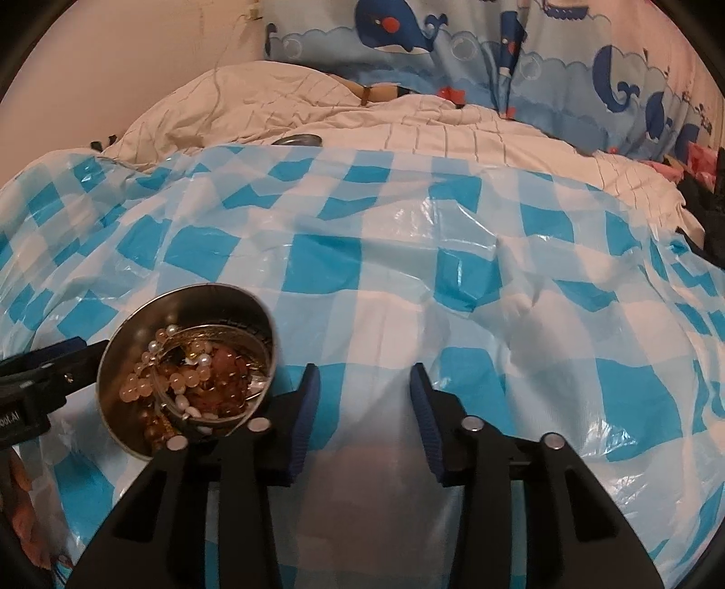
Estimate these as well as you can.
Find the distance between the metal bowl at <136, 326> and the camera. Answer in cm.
It's about 11.2 centimeters away.

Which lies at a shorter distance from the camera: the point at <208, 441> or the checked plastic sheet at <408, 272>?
The point at <208, 441> is the nearer one.

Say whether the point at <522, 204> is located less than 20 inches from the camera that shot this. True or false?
true

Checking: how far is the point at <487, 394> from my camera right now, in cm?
10.9 centimeters, roughly.

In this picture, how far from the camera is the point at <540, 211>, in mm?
Maybe 246 millimeters.

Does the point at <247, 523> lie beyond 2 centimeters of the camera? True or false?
true

